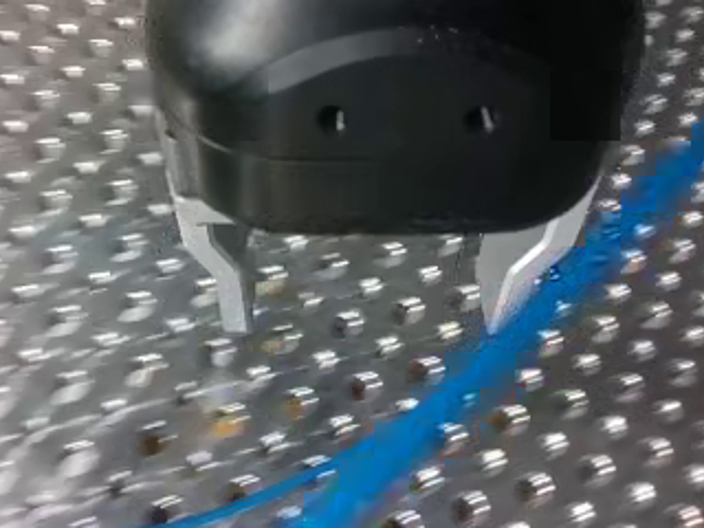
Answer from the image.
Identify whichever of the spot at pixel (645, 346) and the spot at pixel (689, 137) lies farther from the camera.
spot at pixel (689, 137)
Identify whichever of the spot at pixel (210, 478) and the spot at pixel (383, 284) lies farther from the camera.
spot at pixel (383, 284)
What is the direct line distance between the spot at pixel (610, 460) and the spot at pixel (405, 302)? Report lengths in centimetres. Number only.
7.5
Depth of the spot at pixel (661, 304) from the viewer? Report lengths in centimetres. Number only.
22.6
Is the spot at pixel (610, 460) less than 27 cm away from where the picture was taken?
Yes
